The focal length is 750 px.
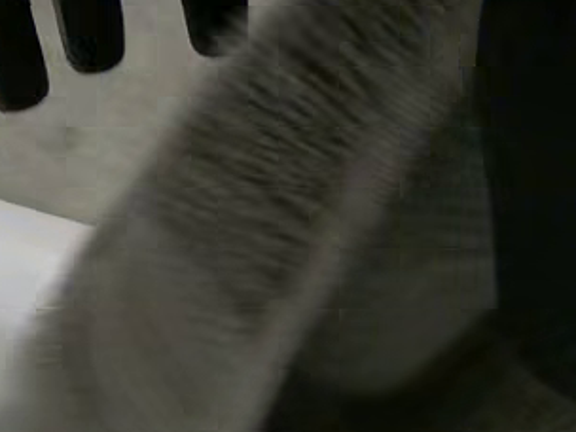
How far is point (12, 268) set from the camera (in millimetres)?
406

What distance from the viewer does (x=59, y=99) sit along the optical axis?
0.649 metres

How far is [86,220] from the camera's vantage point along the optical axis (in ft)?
2.272

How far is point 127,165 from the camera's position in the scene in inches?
27.66

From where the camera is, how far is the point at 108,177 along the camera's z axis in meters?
0.694

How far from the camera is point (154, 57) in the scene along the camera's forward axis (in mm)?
690

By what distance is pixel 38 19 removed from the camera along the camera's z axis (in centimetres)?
62.1
